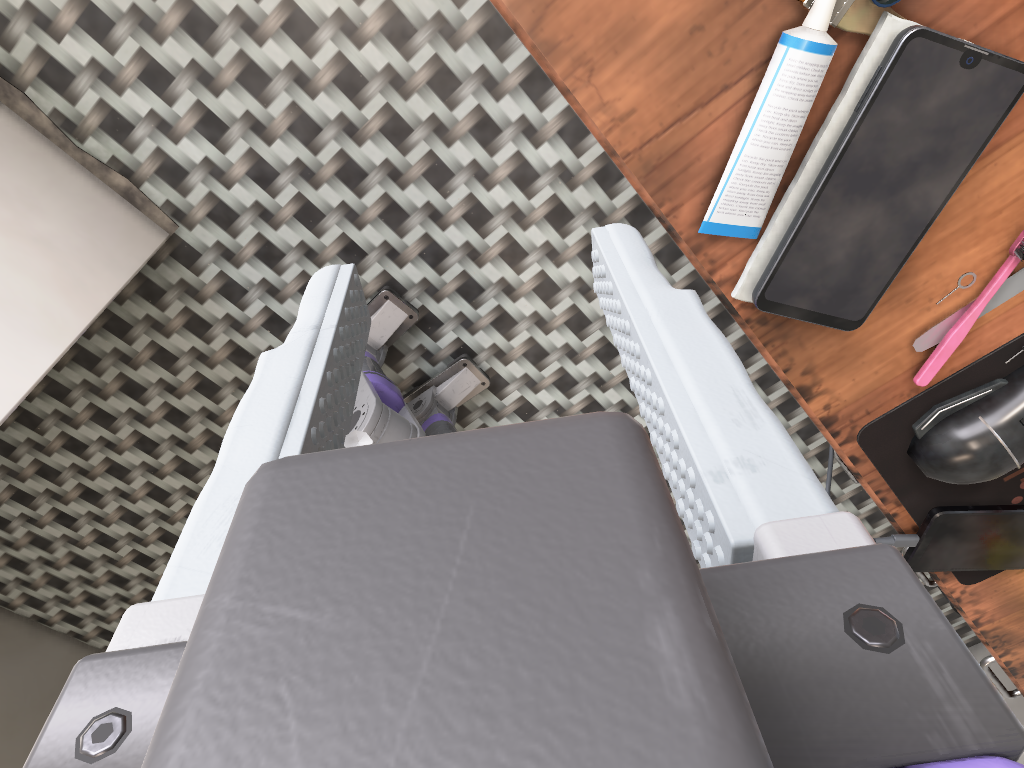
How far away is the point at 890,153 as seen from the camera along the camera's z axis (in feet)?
1.14

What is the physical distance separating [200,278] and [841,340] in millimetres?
1082

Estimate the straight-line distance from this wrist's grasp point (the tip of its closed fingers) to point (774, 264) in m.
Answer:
0.28

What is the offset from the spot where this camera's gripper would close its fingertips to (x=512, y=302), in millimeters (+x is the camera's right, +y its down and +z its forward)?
(9, -126, 1085)

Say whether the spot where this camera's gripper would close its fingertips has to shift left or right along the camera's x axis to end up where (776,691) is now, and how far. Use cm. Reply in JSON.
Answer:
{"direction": "right", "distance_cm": 3.0}

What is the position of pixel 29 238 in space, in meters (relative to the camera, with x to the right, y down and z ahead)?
(-0.643, -0.194, 0.886)

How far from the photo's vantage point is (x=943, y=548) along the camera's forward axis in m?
0.55

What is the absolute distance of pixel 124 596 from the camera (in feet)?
5.42

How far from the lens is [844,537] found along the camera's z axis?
0.248ft

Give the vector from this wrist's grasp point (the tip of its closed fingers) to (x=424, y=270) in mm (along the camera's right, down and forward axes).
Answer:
(-150, -178, 1035)

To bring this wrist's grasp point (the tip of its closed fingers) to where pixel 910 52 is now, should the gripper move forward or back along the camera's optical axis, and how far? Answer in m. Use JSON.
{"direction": "forward", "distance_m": 0.153}

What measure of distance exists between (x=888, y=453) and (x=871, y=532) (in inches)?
55.17

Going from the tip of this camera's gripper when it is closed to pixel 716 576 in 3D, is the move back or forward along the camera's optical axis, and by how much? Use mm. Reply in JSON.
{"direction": "back", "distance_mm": 103}

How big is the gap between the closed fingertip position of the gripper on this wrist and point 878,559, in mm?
120

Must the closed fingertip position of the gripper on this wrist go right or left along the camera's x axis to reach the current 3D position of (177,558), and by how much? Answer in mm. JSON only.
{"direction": "left", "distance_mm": 36}

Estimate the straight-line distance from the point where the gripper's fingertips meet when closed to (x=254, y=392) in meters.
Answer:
0.07

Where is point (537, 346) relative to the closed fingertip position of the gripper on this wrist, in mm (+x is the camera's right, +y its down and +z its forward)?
(59, -47, 1144)

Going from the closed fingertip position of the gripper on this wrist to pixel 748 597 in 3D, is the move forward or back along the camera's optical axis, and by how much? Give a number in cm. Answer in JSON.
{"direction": "back", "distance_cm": 10.5}

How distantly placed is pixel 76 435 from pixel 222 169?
680 mm

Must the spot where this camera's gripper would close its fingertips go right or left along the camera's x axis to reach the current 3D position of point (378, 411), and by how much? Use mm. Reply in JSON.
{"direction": "left", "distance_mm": 166}
